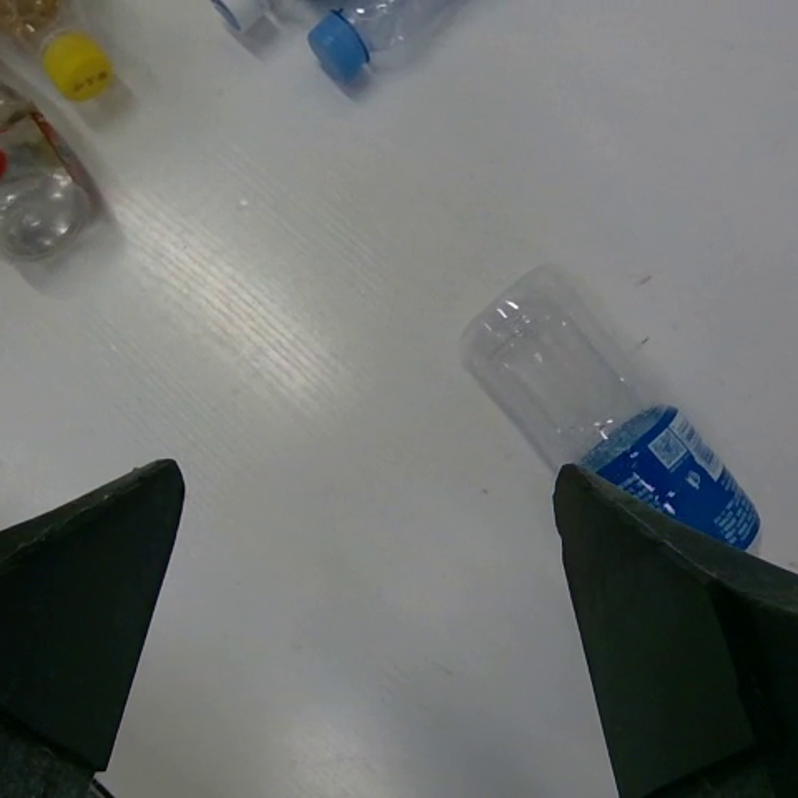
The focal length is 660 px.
Estimate how far the blue-labelled bottle at x=359, y=34 sits to the left or right of the gripper tips. (in centimeters)
1.3 cm to the left.
Depth reading at the blue-labelled bottle at x=359, y=34?
A. 69.0 cm B. 35.9 cm C. 255.8 cm D. 132.9 cm
B. 35.9 cm
